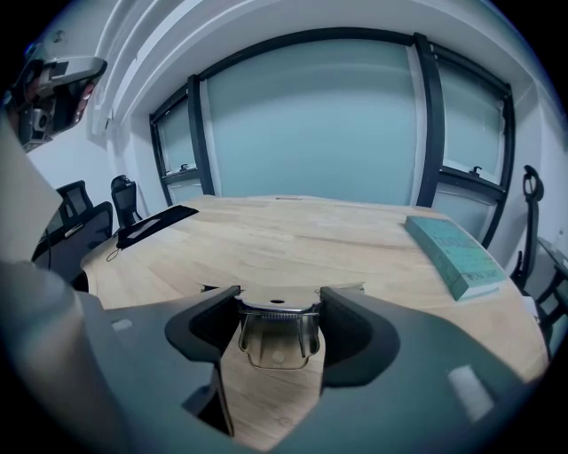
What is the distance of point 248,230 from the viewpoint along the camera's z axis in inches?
13.48

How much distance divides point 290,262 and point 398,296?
0.181m

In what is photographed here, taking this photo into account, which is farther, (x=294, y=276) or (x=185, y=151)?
(x=185, y=151)

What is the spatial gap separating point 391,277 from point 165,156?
6.842 ft

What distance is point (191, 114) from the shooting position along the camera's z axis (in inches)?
31.11

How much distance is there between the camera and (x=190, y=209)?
522 millimetres

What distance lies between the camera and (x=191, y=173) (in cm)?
111.8

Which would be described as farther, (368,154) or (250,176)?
(250,176)

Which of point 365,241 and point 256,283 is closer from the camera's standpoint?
point 256,283

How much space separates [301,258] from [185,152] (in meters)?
1.527

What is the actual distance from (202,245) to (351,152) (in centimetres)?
84.9

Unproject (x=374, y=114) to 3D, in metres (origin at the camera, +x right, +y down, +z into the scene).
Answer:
(0.517, -0.604, 0.533)

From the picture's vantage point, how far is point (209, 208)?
532 mm

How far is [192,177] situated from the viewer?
1.145 metres

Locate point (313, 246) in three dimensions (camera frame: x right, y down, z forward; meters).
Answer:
(0.065, 0.048, 0.269)

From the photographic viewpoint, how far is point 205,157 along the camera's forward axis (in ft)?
3.251

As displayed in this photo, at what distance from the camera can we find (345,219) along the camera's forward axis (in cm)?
36.5
